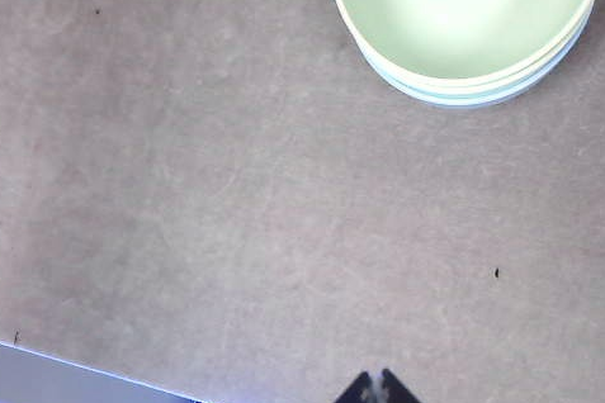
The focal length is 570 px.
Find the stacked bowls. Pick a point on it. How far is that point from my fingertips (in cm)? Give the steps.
Where the fingertips would meet: at (376, 385), depth: about 13.4 cm
Stacked bowls: at (464, 31), depth: about 35.9 cm
Ahead = object depth - fingertip depth = 35.9 - 13.4 = 22.5 cm
Right of the fingertips: about 5.5 cm
Down from the fingertips: about -17.9 cm
Distance = sqrt(ahead^2 + right^2 + down^2) = sqrt(22.5^2 + 5.5^2 + (-17.9)^2) = 29.3 cm
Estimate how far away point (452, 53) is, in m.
0.359
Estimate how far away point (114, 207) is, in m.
0.411
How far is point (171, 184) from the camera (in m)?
0.403
